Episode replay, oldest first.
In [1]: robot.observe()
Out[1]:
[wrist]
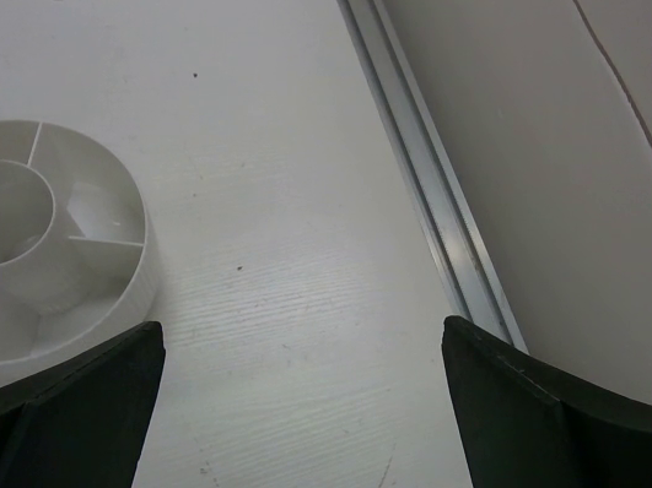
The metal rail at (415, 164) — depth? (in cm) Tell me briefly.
Somewhere near 47.4 centimeters.
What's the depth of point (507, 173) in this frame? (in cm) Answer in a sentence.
I'd estimate 43.8 centimeters.
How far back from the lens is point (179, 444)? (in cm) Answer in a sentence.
The depth is 32.5 centimeters.
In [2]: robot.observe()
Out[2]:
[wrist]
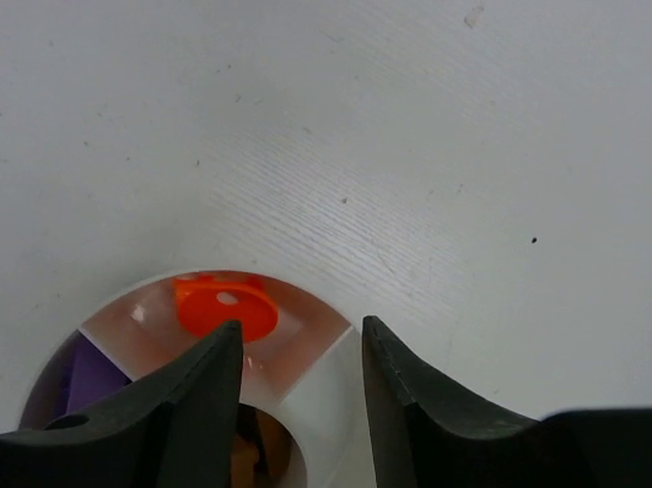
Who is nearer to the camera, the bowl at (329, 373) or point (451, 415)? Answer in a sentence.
I'd say point (451, 415).
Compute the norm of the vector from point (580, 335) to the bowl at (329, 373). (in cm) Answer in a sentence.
The distance is about 17.7 centimeters.
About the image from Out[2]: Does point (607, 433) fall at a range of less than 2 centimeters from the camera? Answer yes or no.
no
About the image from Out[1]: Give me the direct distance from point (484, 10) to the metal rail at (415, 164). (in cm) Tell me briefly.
Roughly 14.7 centimeters.
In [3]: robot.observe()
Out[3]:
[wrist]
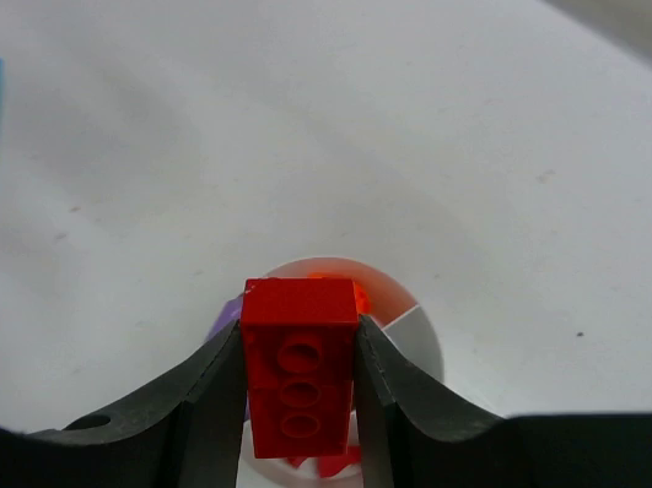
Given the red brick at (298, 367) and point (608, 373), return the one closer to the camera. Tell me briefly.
Looks like the red brick at (298, 367).
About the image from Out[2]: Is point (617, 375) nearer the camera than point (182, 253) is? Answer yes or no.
no
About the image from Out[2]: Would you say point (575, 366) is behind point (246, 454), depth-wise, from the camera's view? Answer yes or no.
yes
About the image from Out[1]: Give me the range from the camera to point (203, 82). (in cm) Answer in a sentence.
The camera is 44.2 centimeters from point (203, 82).
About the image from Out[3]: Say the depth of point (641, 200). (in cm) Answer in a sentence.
I'd estimate 45.1 centimeters.
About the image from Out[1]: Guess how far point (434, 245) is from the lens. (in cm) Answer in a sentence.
The camera is 43.8 centimeters from point (434, 245).
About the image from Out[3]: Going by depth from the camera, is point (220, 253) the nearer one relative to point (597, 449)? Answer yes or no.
no
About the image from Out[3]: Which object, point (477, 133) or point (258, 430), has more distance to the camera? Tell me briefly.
Point (477, 133), I'd say.
